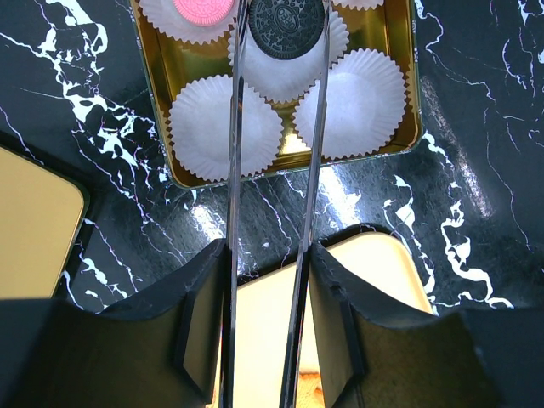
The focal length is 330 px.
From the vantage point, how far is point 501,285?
296mm

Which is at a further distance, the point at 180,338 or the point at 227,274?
the point at 227,274

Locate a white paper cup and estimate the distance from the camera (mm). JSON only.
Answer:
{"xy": [290, 68], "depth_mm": 225}

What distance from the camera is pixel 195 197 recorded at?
0.279m

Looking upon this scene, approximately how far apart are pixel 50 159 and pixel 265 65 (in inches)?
7.64

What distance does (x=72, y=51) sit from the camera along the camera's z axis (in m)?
0.253

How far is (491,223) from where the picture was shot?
28.3 centimetres

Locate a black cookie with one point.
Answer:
(286,24)

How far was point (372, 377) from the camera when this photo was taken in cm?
6.1

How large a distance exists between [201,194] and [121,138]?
0.257 ft

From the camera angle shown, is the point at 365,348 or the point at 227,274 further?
the point at 227,274

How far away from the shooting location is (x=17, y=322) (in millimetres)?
33

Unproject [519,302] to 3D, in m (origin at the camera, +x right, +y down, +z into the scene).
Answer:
(0.226, 0.087, 0.300)

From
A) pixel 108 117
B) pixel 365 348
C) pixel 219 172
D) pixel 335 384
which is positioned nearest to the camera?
pixel 365 348

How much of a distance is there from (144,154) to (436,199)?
0.246 meters

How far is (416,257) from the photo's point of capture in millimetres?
291

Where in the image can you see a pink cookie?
[203, 6]

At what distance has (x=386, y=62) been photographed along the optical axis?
0.224m

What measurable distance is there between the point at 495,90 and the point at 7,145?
1.298 ft

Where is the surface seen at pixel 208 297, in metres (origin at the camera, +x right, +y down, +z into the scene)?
(-0.020, 0.029, 0.104)
